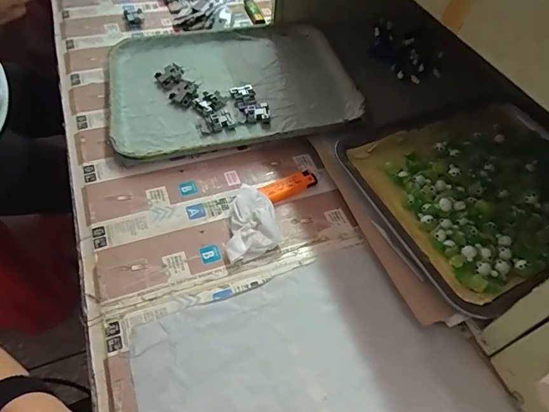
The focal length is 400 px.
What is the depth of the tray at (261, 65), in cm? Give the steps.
Edges: (108, 122), (361, 93)
Actual size ≈ 37.9 cm
Apparent size = sqrt((361 - 108)^2 + (122 - 93)^2) = 255 px
Distance = focal length * actual size / apparent size = 400 * 37.9 / 255 = 59.5 cm
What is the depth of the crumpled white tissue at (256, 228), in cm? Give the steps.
Edges: (244, 184), (244, 262)
Actual size ≈ 8.8 cm
Apparent size = 262 - 184 = 78 px
Distance = focal length * actual size / apparent size = 400 * 8.8 / 78 = 45.1 cm
